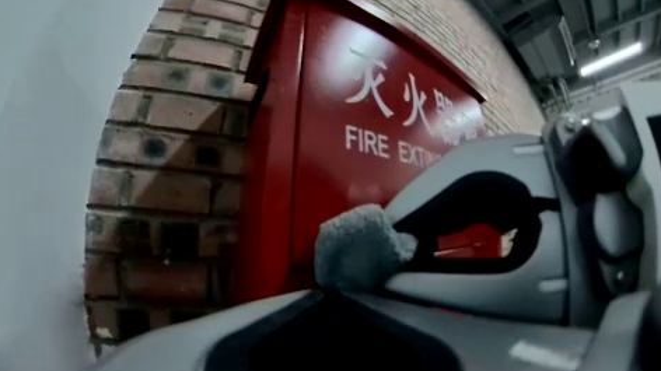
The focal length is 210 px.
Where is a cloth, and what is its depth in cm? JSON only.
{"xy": [357, 249], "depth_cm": 9.3}
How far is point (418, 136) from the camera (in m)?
0.18
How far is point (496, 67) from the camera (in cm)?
117.7
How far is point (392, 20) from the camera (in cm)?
18.6
